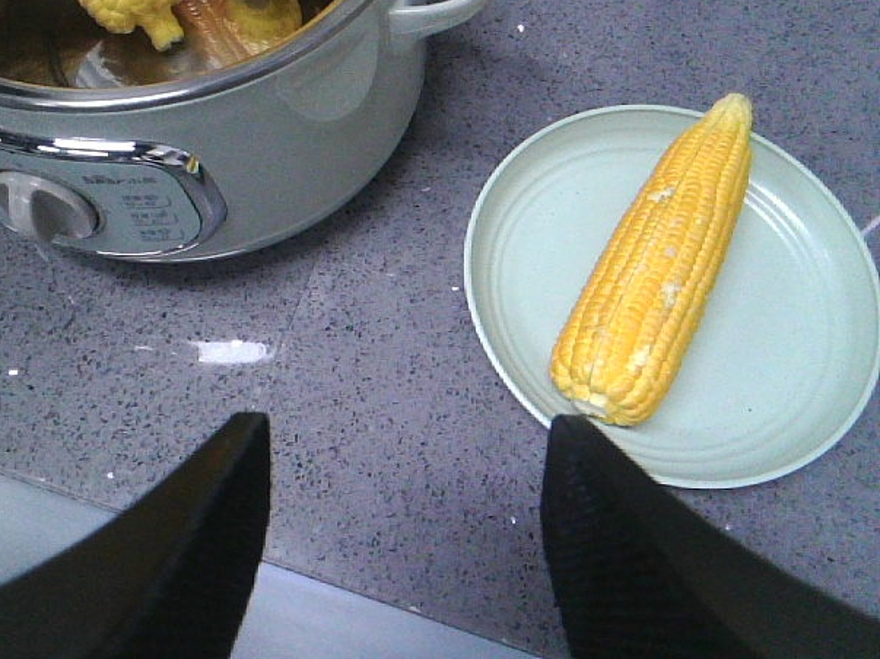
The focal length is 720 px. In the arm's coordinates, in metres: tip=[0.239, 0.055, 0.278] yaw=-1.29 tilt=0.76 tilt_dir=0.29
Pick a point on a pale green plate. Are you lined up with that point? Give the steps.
Pale green plate: pixel (807, 353)
Where the gripper would land if it went straight down: (408, 537)
Offset right in the image ≈ 0.190 m
Offset up in the image ≈ 0.086 m
Image right, in the arm's axes = (cos(yaw), sin(yaw)) = (cos(-1.29), sin(-1.29)) = (0.277, -0.961)
Image up, in the arm's axes = (-sin(yaw), cos(yaw)) = (0.961, 0.277)
Move = offset right · image right + offset up · image up = 0.190 · (0.277, -0.961) + 0.086 · (0.961, 0.277) = (0.135, -0.159) m
Goal = tip + move = (0.239, 0.055) + (0.135, -0.159) = (0.374, -0.104) m
Distance to move = √(0.135² + (-0.159)²) = 0.209 m
Lined up (within 0.02 m)? 0.209 ≥ 0.02, so no
